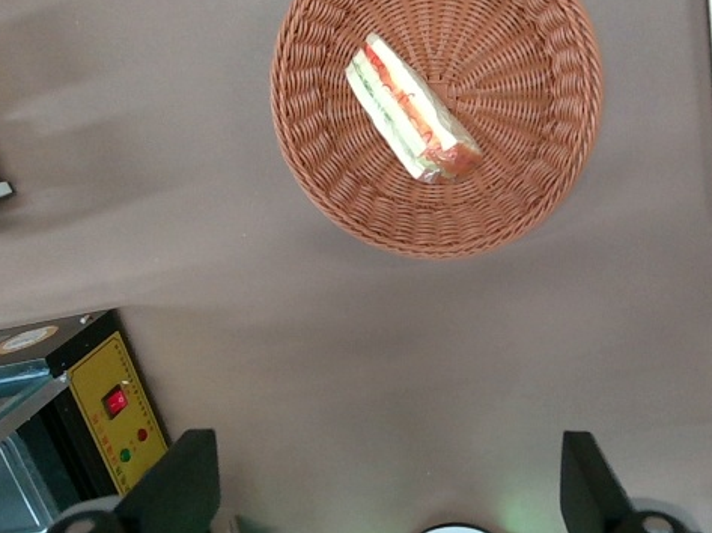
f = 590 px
Where is the sandwich near (411,110) vertically relative to where my hand is pointing, in the wrist camera image (centimeters)? Roughly is fine. Reply in plain English. On the wrist cam picture, the sandwich near (411,110) is away from where the fingers aim, vertically, by 11 cm up.
Along the gripper's pointing direction, would the sandwich near (411,110) lie beyond a 19 cm advance? True or false? True
